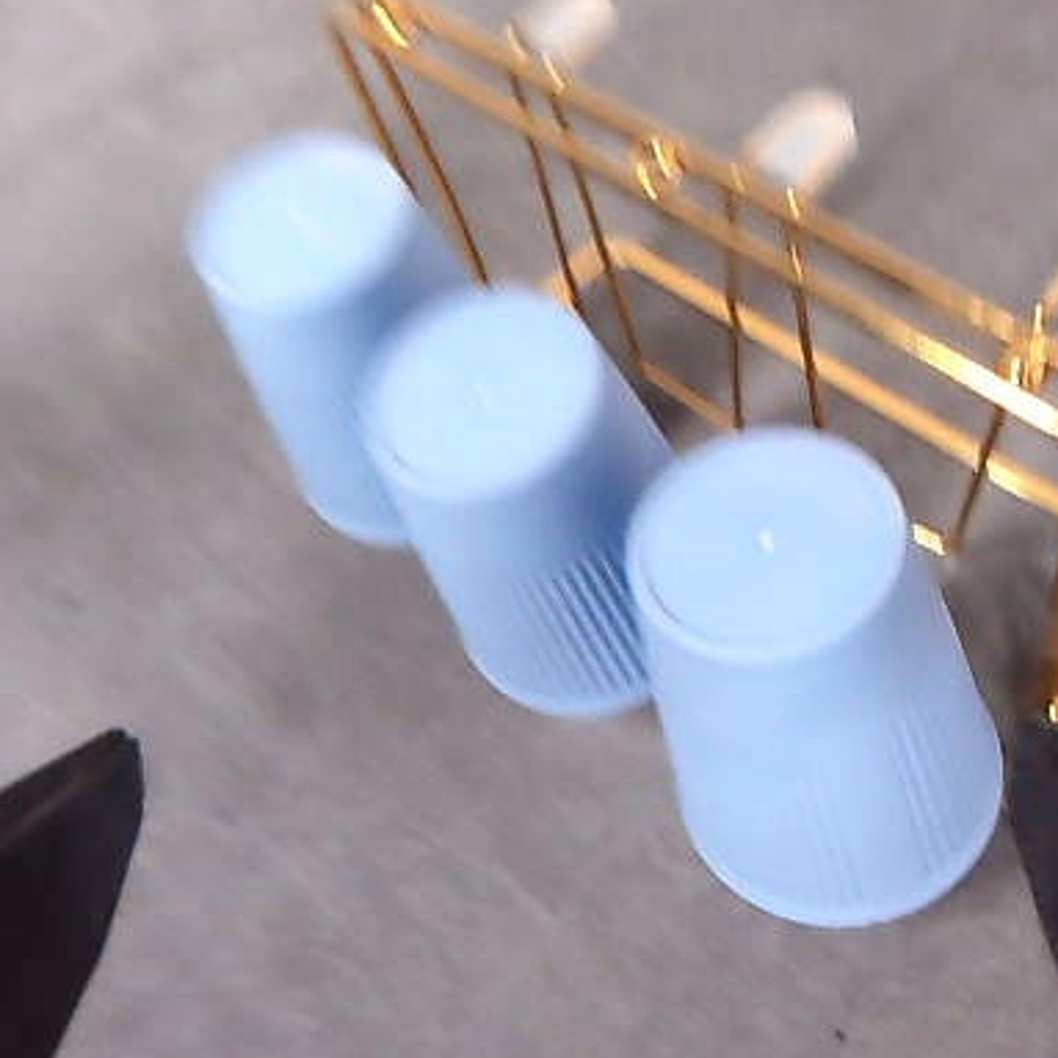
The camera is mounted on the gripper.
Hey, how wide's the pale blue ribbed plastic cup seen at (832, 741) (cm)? 6.5 cm.
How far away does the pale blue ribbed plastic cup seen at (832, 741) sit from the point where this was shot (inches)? 10.0 in.
